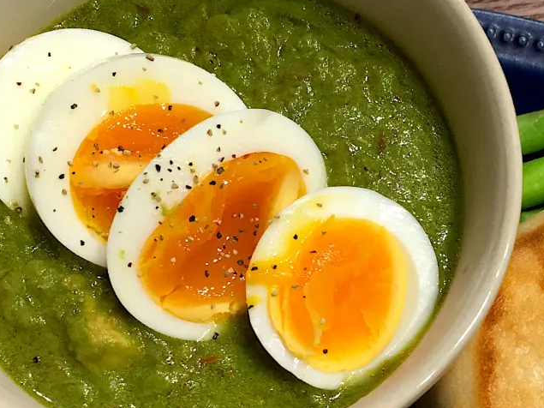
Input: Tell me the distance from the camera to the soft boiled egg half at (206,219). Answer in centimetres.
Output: roughly 24.2 cm
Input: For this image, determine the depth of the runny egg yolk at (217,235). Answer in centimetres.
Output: roughly 24.3 cm
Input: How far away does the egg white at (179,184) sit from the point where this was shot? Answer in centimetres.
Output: roughly 23.9 cm
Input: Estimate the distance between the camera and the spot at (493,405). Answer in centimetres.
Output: roughly 25.0 cm
